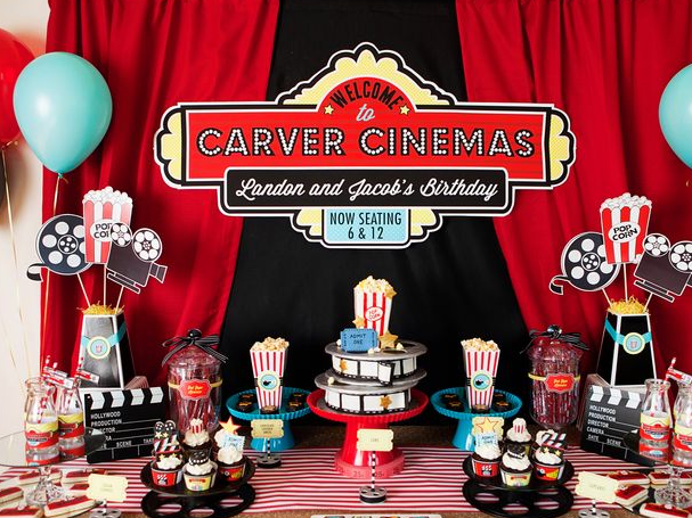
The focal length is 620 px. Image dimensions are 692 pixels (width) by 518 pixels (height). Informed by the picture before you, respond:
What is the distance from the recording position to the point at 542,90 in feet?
9.07

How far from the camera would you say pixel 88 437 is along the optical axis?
235 centimetres

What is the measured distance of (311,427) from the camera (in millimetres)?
2841

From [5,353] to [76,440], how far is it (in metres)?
0.94

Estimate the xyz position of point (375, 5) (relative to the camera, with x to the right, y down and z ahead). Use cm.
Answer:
(14, -115, 280)

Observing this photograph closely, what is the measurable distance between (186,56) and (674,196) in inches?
90.2

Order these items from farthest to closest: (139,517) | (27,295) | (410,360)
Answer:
(27,295)
(410,360)
(139,517)

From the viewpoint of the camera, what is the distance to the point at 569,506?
2038 mm

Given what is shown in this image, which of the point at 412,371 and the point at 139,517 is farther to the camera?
the point at 412,371

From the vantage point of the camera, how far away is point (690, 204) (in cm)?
276

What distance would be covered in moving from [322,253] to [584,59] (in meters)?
1.48

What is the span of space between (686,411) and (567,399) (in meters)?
0.64

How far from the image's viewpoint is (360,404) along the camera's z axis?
2283 mm

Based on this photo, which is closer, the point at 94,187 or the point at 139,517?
the point at 139,517

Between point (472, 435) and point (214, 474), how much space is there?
0.97 meters

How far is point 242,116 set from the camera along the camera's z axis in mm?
2787

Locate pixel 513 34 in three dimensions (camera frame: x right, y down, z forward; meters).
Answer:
(0.75, -1.00, 2.74)

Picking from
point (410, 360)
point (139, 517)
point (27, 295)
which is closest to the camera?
point (139, 517)

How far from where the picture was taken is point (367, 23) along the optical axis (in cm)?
280

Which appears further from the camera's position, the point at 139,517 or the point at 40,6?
the point at 40,6

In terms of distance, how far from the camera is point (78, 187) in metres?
2.78

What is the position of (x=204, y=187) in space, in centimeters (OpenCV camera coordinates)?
(-63, -32, 279)

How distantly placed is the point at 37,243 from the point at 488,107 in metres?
2.02
